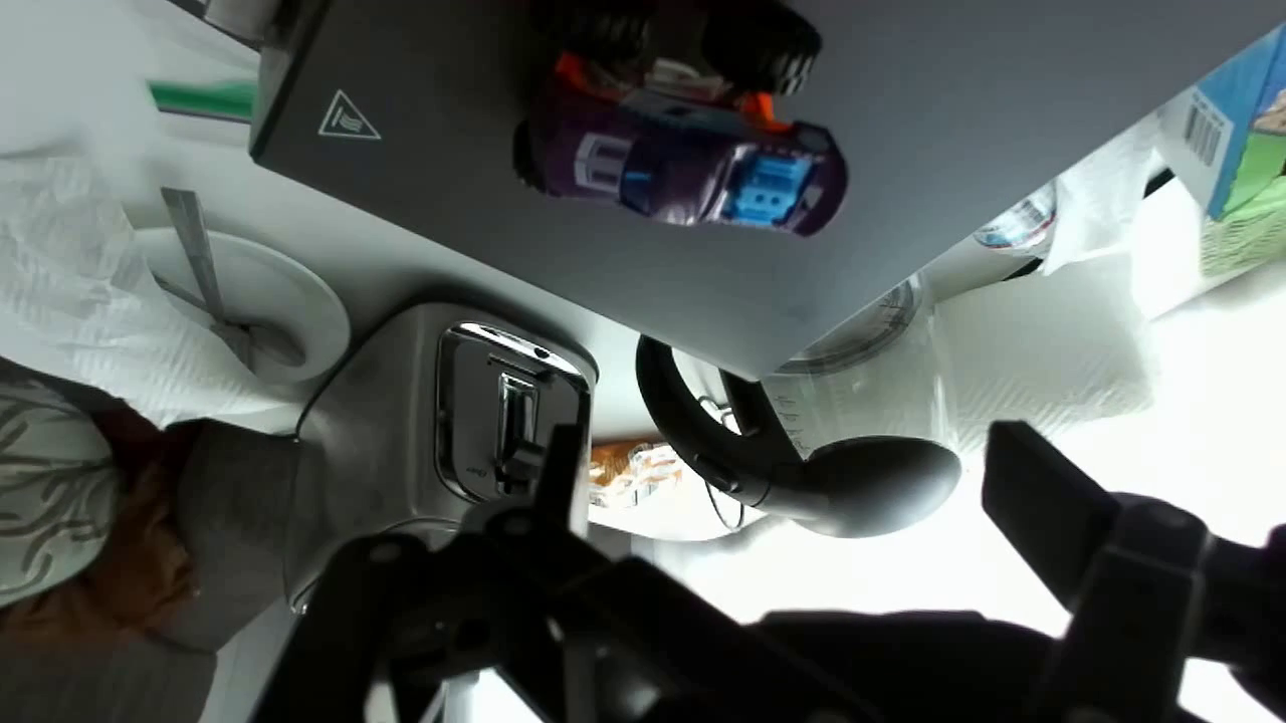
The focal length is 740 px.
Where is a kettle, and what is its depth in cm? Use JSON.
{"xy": [875, 483], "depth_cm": 42.8}
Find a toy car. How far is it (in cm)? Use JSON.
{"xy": [682, 166], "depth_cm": 16.2}
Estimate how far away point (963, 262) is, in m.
0.55
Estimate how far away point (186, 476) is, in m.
1.25
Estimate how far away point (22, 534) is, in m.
1.19
